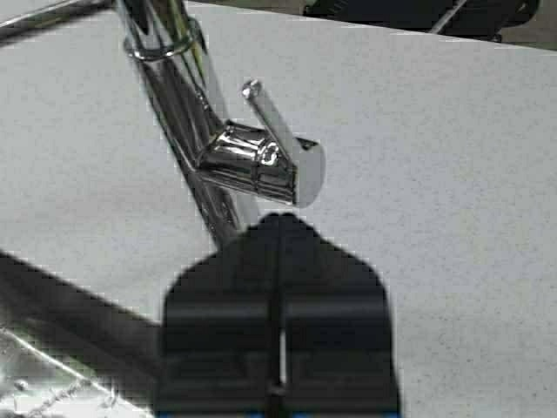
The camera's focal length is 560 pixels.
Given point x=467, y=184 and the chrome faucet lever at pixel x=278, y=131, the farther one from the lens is point x=467, y=184.
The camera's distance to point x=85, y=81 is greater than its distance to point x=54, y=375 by 10.8 cm.
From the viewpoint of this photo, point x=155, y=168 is 61.0 cm away.
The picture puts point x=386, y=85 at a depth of 64.6 cm.
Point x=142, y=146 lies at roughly 63.8 cm from the camera.
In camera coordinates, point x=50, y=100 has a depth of 73.2 cm.
